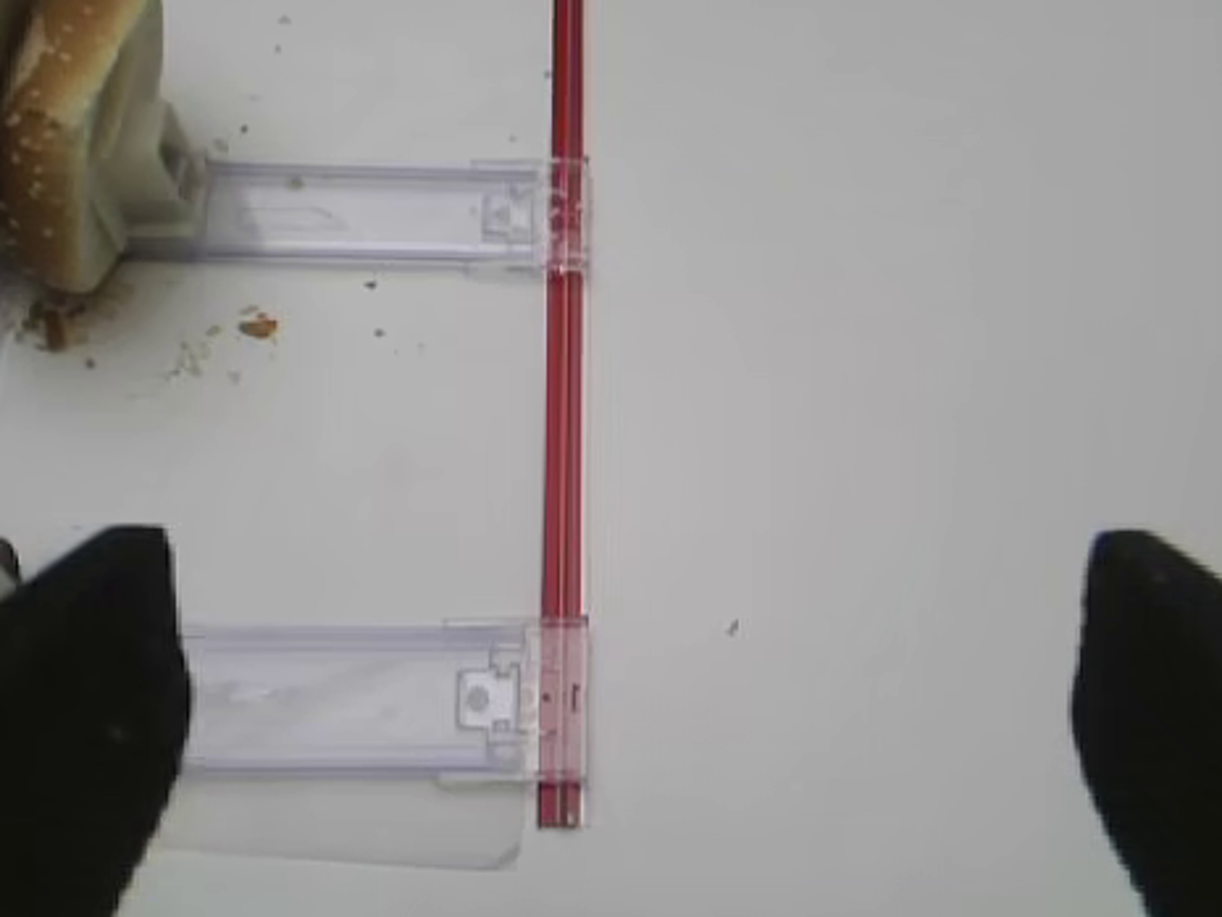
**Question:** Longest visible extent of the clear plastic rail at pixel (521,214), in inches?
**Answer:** approx. 4.5 in

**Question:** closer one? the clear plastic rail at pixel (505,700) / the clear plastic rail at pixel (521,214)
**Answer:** the clear plastic rail at pixel (505,700)

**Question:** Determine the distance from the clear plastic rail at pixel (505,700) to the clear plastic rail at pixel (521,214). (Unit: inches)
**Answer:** approx. 5.6 in

